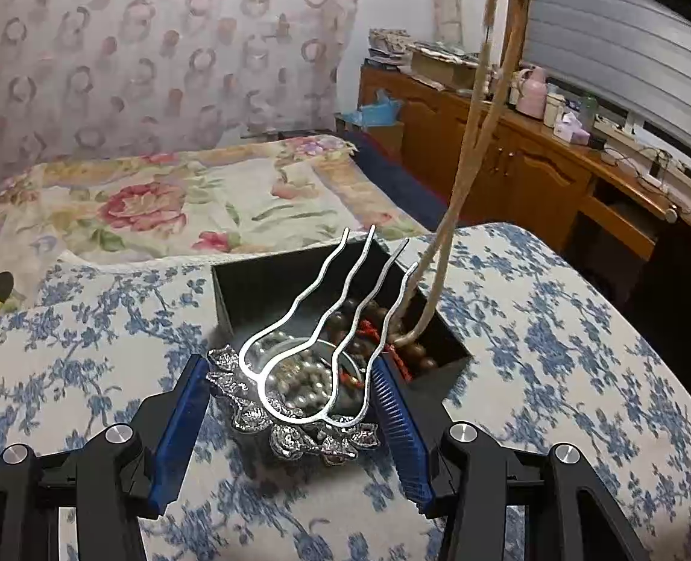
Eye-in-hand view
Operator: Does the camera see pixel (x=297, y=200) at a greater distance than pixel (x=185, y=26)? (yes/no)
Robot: No.
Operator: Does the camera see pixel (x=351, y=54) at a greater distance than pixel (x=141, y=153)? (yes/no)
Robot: Yes.
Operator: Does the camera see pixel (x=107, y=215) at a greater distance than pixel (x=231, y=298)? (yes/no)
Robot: Yes.
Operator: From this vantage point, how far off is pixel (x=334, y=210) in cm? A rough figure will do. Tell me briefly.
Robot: 99 cm, roughly.
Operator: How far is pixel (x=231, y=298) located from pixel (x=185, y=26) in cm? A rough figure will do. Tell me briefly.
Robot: 184 cm
